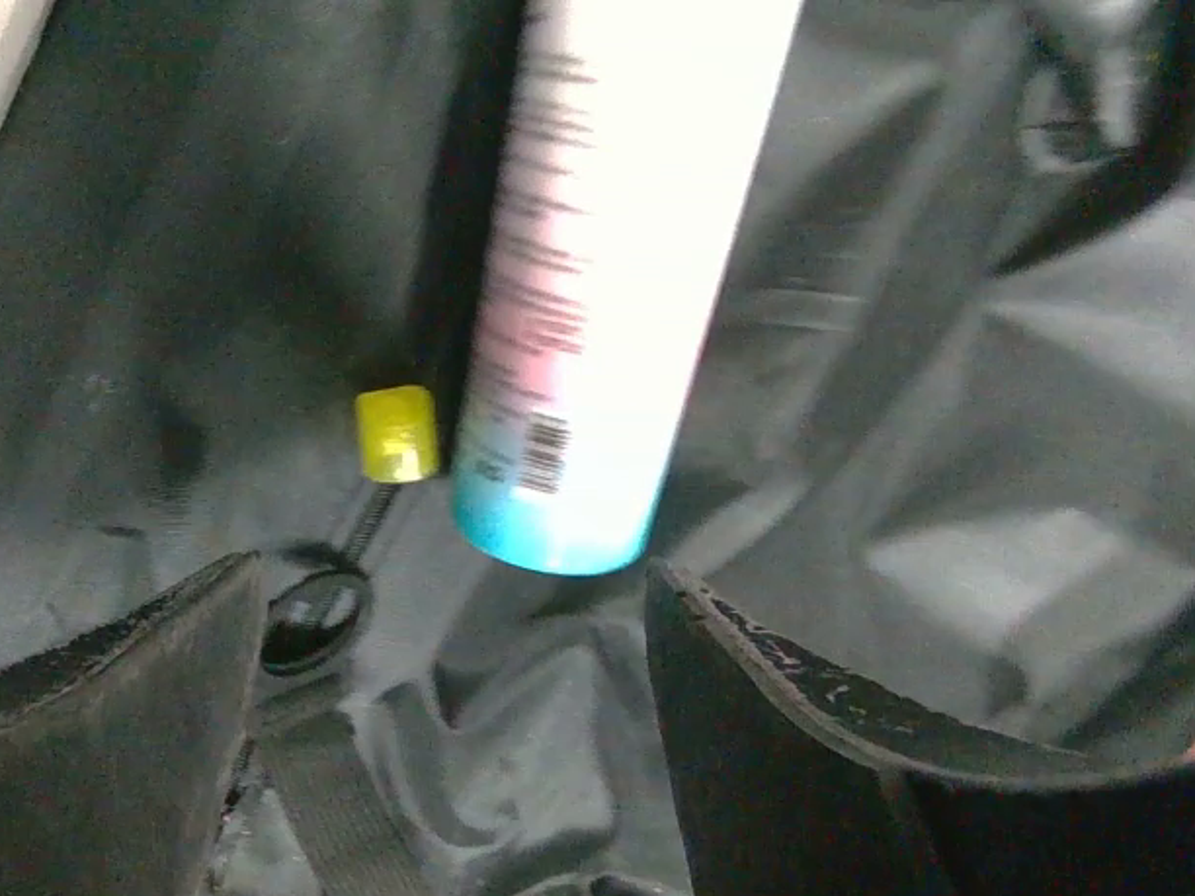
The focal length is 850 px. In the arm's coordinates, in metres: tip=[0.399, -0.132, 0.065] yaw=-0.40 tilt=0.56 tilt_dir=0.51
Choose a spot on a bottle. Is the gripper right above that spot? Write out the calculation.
Bottle: pixel (645, 77)
Where the gripper would land: (398, 486)
Error right in the picture ≈ 0.038 m
Error up in the picture ≈ 0.079 m
Picture right, in the arm's axes = (cos(yaw), sin(yaw)) = (cos(-0.40), sin(-0.40)) = (0.921, -0.389)
Picture up, in the arm's axes = (-sin(yaw), cos(yaw)) = (0.389, 0.921)
Move = error right · picture right + error up · picture up = 0.038 · (0.921, -0.389) + 0.079 · (0.389, 0.921) = (0.066, 0.058) m
New position = tip + move = (0.399, -0.132) + (0.066, 0.058) = (0.465, -0.074) m
Distance to move = √(0.066² + 0.058²) = 0.088 m
Lined up (within 0.02 m)? 0.088 ≥ 0.02, so no
